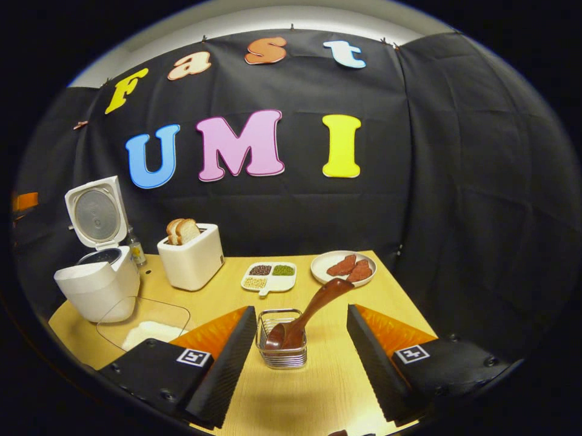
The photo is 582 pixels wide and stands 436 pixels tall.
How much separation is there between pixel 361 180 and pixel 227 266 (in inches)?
25.63

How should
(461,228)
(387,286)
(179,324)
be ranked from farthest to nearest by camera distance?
(461,228) → (387,286) → (179,324)

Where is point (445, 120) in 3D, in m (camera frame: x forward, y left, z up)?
(0.505, -0.633, 0.469)

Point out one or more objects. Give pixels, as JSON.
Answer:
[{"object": "wire chopstick holder", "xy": [280, 346]}]

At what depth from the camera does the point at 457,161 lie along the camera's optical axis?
0.510 meters

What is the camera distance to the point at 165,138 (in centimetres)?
67.0

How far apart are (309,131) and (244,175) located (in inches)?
13.09

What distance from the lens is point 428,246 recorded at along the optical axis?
0.677 m

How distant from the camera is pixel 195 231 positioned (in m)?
0.556

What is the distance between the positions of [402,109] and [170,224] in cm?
110.0

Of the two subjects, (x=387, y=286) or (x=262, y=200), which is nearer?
(x=387, y=286)

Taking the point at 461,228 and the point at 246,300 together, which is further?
the point at 461,228

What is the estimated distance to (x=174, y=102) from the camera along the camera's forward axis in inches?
24.37

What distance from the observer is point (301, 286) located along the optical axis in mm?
518

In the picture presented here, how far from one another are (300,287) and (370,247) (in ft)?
1.588

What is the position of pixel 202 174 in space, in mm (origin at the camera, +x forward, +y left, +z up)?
(739, 374, 210)

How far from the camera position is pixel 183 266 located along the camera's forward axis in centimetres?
46.9

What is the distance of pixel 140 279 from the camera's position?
1.780 feet
